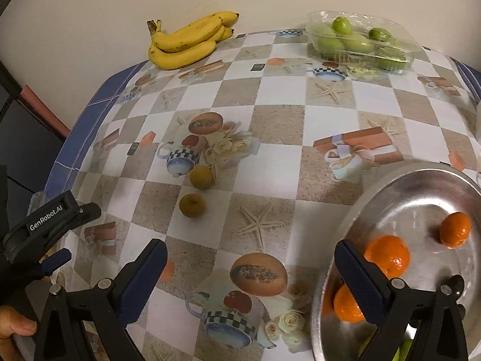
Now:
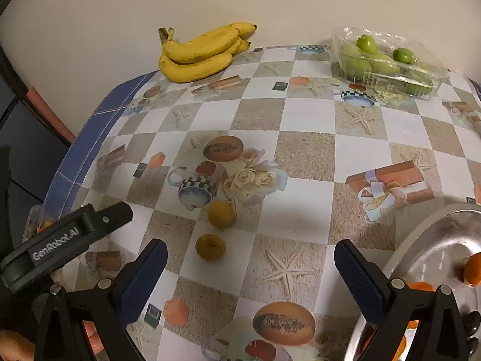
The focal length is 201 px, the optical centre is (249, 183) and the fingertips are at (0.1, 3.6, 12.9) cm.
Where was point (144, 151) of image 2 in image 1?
[136, 132]
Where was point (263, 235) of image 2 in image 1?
[238, 193]
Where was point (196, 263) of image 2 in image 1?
[180, 222]
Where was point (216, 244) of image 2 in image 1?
[196, 201]
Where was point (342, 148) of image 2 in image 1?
[310, 117]
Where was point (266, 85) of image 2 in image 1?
[245, 67]
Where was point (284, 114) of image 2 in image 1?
[259, 91]
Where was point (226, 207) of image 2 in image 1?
[206, 171]
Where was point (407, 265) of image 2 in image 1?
[373, 219]
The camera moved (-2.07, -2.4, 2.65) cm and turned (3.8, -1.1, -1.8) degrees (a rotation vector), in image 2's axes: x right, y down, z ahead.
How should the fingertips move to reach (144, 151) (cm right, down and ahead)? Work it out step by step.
Same point in image 1: (136, 132)
Lens distortion: too large to triangulate
Estimated depth: about 28.9 cm
Right of the camera: about -16.9 cm
Down from the camera: about -5.1 cm
Offset = (right, down, depth) - fingertips = (-16.9, -5.1, 28.9) - (0.1, 3.6, 12.9) = (-17.0, -8.7, 16.0) cm
Would the fingertips close on that exact spot? no
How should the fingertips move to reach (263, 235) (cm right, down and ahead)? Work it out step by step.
Same point in image 1: (238, 193)
Lens distortion: small
Corrected for the turn = (238, 193) rotated by (-3.8, 1.1, 1.8) degrees = (241, 206)
Disparity in y = 206 - 235 = -29 px
Pixels from centre = 206 - 183 = 23 px
Depth = (focal length * move down - pixels from centre * move ahead) / disparity = (201 * (-2.4) - 23 * 2.65) / (-29) = (-482.4 - 60.95) / (-29) = -543.35 / (-29) = 18.7 cm
Right of the camera = (x - centre x) * depth / focal length = (263 - 249) * 18.7 / 201 = 1.3 cm
Down from the camera = (y - centre y) * depth / focal length = (235 - 183) * 18.7 / 201 = 4.8 cm
Offset = (right, down, depth) - fingertips = (1.3, 4.8, 18.7) - (0.1, 3.6, 12.9) = (1.2, 1.2, 5.8) cm
Would the fingertips close on that exact spot? no
